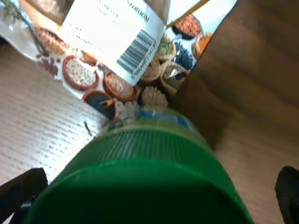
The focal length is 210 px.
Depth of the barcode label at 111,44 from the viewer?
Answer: 4.2 inches
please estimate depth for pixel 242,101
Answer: 5.1 inches
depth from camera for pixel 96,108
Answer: 5.0 inches
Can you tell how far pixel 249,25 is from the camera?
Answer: 4.8 inches
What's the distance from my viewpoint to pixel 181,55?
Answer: 4.7 inches
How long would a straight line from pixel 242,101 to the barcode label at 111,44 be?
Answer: 3.4 inches
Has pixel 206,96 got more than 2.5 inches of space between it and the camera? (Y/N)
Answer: Y
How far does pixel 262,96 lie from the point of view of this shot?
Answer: 5.0 inches
